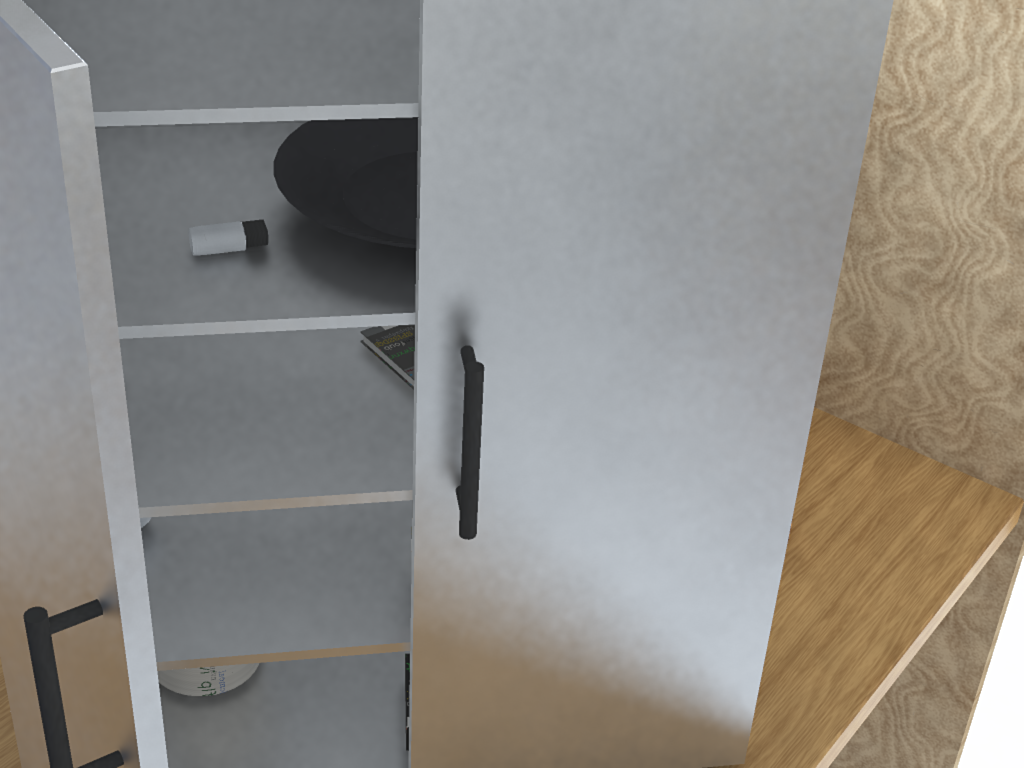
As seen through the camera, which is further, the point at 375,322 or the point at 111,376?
the point at 375,322

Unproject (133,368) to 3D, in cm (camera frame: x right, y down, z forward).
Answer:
(-25.9, -1.1, 112.0)

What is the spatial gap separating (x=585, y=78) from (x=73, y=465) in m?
0.33

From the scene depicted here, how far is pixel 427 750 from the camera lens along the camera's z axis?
1.15 meters

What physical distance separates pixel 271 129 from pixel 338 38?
20.5cm

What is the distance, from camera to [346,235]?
101.6 cm

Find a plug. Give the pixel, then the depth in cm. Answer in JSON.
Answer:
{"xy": [227, 237], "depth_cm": 98.4}

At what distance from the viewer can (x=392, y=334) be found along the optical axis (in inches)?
45.33

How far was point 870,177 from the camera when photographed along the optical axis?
1.43m

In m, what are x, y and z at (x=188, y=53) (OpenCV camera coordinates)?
(-0.179, -0.183, 0.907)

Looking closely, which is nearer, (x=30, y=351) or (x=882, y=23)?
(x=30, y=351)

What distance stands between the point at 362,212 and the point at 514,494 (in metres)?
0.20

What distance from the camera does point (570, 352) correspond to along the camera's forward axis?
96.6cm

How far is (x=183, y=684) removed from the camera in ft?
4.02

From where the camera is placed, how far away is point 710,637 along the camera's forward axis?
3.708 feet

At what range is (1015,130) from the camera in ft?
4.36

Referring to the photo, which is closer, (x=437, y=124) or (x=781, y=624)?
(x=437, y=124)

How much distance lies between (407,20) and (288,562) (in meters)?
0.41
